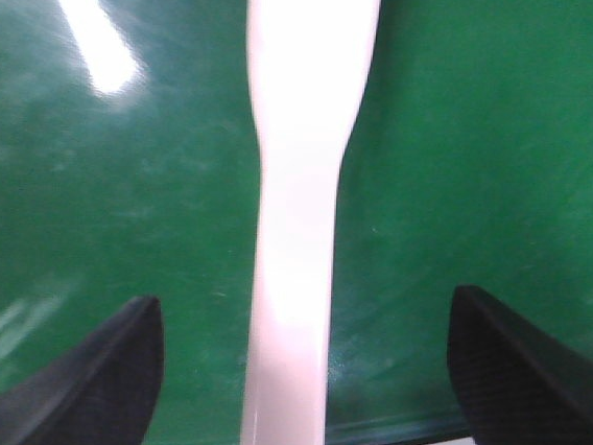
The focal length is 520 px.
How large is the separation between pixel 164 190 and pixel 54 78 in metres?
0.059

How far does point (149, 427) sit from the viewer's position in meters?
0.244

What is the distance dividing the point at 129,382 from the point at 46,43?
0.152m

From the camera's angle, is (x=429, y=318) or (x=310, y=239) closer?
(x=310, y=239)

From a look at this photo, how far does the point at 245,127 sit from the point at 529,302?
0.155 m

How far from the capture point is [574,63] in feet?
0.709

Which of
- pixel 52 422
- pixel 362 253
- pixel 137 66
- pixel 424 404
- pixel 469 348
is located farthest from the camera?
pixel 424 404

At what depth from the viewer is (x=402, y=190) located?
0.225 metres

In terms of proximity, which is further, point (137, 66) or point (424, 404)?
point (424, 404)

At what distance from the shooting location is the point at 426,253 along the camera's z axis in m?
0.234

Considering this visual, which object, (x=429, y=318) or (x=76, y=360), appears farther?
(x=429, y=318)

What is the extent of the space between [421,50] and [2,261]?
194 millimetres

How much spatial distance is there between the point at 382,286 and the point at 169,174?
107mm

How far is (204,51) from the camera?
20.2 cm

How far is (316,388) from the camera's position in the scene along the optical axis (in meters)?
0.161

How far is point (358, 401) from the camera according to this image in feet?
0.829

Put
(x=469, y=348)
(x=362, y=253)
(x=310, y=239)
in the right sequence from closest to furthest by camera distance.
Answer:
1. (x=469, y=348)
2. (x=310, y=239)
3. (x=362, y=253)

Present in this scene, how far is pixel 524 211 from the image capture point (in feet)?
0.762

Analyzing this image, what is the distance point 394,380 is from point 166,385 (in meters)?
0.106

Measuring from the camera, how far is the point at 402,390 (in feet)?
0.830

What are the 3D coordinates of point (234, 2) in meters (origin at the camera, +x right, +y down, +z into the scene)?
(-0.024, -0.085, 0.197)

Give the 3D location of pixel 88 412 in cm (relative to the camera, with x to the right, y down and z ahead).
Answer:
(-3.3, 3.0, 8.3)

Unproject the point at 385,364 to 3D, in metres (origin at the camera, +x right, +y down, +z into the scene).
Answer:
(0.042, 0.067, 0.248)
